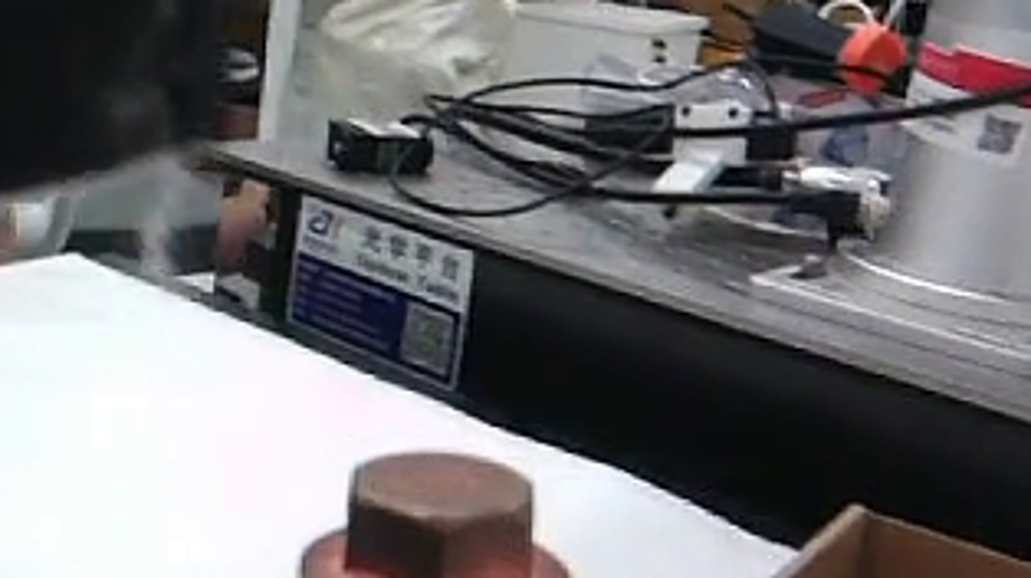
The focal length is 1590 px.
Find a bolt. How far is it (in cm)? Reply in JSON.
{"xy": [435, 523], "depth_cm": 10.6}
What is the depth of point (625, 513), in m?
0.561
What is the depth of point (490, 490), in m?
0.111
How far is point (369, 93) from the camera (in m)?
2.659
